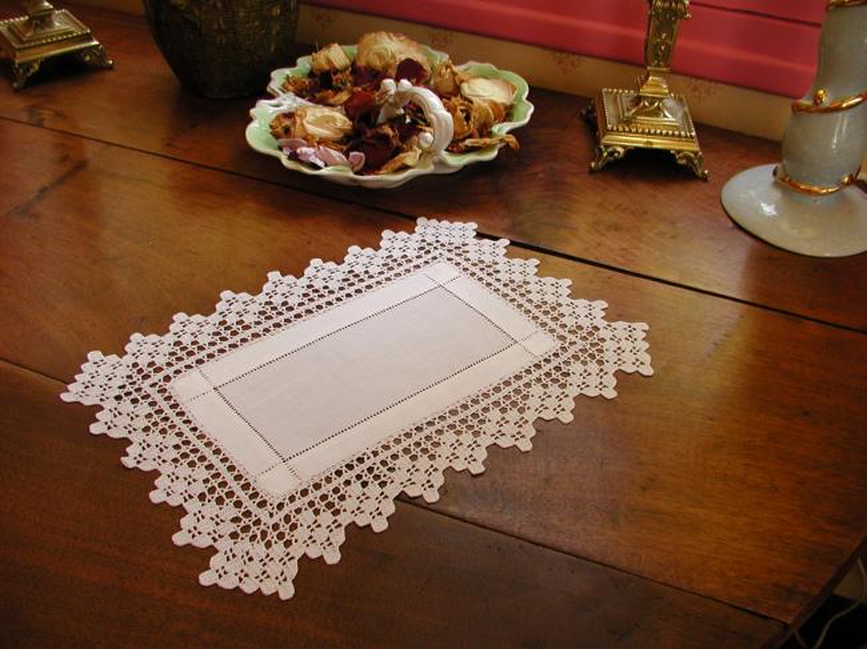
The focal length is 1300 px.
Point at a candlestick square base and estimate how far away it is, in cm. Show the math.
Pixel: (643, 128)
Opposite edges: (584, 113), (698, 141)
Size in the image = √((698 - 584)² + (141 - 113)²) = 117 px
Actual size ≈ 10.1 cm
Depth = focal length × actual size / size in the image = 1300 × 10.1 / 117 = 112.2 cm
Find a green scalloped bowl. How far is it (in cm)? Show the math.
Pixel: (402, 176)
Opposite edges: (247, 136), (530, 115)
Size in the image = √((530 - 247)² + (136 - 115)²) = 284 px
Actual size ≈ 24.2 cm
Depth = focal length × actual size / size in the image = 1300 × 24.2 / 284 = 110.8 cm
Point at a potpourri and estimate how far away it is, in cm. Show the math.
Pixel: (363, 101)
Opposite edges: (272, 120), (512, 101)
Size in the image = √((512 - 272)² + (120 - 101)²) = 241 px
Actual size ≈ 20.6 cm
Depth = focal length × actual size / size in the image = 1300 × 20.6 / 241 = 111.1 cm
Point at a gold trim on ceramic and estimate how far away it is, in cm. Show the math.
Pixel: (814, 188)
Opposite edges: (774, 179), (854, 181)
Size in the image = √((854 - 774)² + (181 - 179)²) = 80 px
Actual size ≈ 6.5 cm
Depth = focal length × actual size / size in the image = 1300 × 6.5 / 80 = 105.6 cm
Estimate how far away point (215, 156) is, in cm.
114.0
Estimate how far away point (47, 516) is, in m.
0.828
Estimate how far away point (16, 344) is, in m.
0.934
